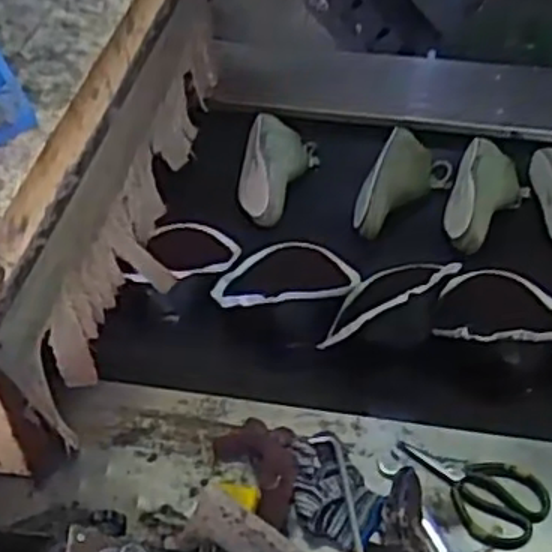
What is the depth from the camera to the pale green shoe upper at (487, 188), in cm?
120.9
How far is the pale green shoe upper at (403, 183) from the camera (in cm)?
124.3
